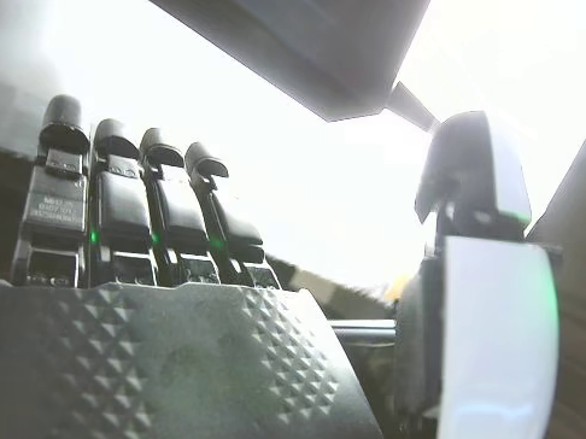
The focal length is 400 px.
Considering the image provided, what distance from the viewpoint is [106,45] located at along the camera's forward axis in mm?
439

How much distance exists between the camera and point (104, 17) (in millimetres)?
434

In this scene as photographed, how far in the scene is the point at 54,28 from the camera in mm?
421

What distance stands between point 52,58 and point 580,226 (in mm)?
1889

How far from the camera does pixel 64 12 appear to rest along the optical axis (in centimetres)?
42.2

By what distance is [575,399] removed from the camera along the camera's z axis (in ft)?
5.110

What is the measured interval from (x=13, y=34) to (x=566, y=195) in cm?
191.9

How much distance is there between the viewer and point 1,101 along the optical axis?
41.6cm

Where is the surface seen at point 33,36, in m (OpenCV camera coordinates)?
(-0.264, -0.186, 0.416)

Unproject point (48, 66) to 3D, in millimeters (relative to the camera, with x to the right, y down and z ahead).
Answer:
(-254, -159, 425)

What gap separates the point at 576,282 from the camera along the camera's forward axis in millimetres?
1633

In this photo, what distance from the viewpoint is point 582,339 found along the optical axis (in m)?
1.579

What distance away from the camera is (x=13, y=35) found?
0.411 m

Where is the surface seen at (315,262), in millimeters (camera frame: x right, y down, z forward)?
(31, 61, 568)
